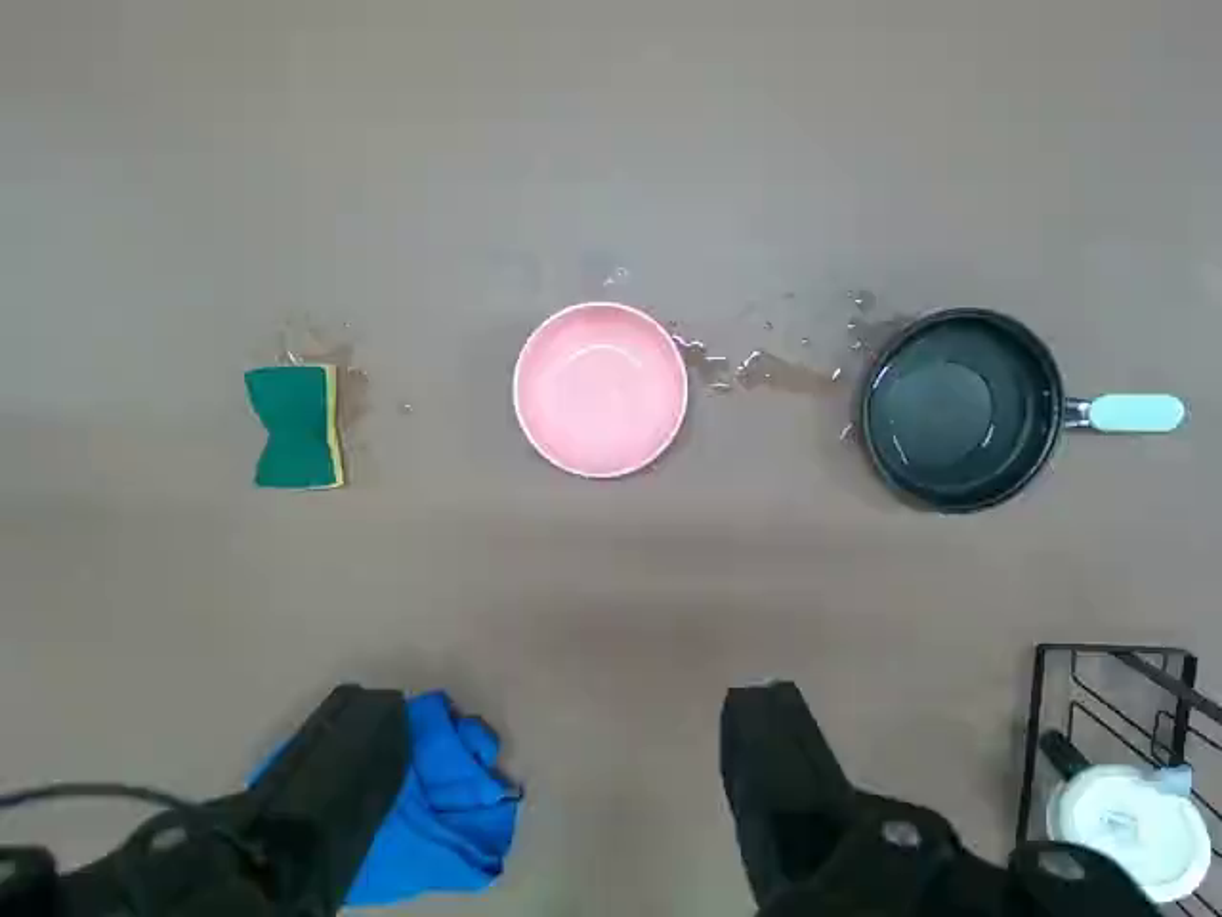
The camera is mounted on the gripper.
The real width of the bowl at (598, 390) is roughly 13.9 centimeters.
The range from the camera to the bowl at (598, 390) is 61.0 centimeters.
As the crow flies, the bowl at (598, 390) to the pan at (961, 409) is 30.4 centimeters.
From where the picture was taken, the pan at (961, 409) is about 61.6 centimeters away.
